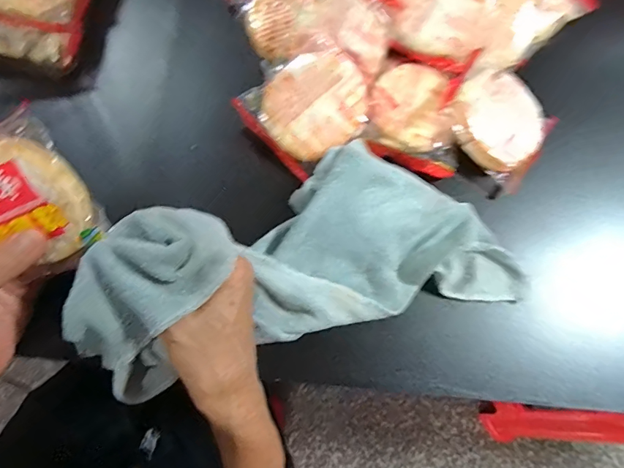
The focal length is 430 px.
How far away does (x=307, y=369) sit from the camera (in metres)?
1.021

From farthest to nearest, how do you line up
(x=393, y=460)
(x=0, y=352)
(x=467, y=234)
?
(x=393, y=460)
(x=467, y=234)
(x=0, y=352)

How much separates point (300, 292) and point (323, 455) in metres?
0.815

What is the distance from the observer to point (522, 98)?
0.381 metres

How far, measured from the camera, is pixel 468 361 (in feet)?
3.415

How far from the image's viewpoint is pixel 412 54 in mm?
378

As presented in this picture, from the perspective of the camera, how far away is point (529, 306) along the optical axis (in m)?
1.031

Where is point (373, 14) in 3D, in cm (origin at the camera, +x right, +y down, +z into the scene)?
(5.0, -18.2, 36.4)

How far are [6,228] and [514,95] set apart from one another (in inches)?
15.33

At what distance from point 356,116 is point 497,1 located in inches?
6.32

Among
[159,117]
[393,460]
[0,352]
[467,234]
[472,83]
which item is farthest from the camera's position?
[393,460]

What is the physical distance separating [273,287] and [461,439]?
0.945 m

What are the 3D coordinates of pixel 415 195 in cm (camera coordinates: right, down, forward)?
(7.8, -2.9, 33.7)

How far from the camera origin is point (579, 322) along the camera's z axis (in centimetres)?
98.3

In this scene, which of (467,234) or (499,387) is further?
(499,387)

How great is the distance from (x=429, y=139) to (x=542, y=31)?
0.161 metres

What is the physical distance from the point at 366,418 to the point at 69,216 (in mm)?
932

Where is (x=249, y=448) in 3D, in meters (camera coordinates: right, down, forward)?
(-0.038, 0.129, 0.259)

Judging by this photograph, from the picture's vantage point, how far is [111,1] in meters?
0.392

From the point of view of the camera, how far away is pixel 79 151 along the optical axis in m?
0.371

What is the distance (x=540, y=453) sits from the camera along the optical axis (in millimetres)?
1074

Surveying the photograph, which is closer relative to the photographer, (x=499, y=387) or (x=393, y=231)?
(x=393, y=231)
